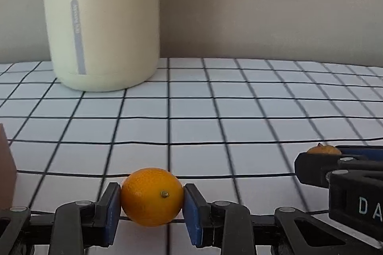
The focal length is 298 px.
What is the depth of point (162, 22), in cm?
42.4
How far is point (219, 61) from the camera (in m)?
0.402
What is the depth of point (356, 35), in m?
0.404
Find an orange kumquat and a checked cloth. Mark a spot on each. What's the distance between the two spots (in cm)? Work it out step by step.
Orange kumquat: at (151, 196), depth ≈ 14.0 cm
Checked cloth: at (232, 107), depth ≈ 29.6 cm
Offset in the image plane ≈ 9.6 cm
Depth offset = 29.6 - 14.0 = 15.6 cm
Total distance = √(offset in the image plane² + depth offset²) = √(9.6² + 15.6²) = 18.3 cm
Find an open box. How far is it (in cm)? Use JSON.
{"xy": [2, 163], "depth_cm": 18.1}
